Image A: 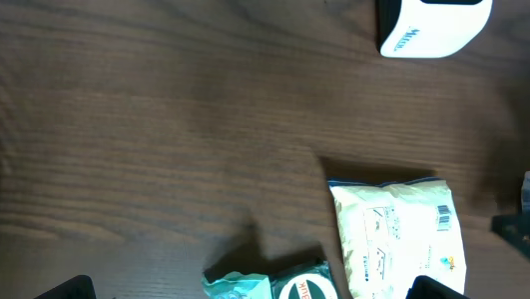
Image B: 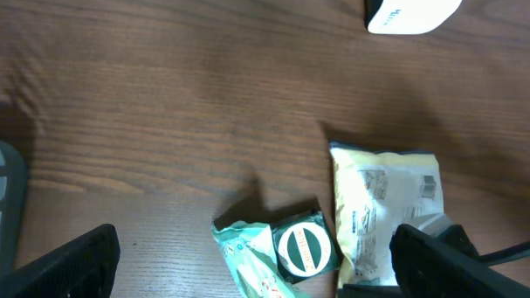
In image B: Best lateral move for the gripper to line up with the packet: right.
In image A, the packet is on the right.
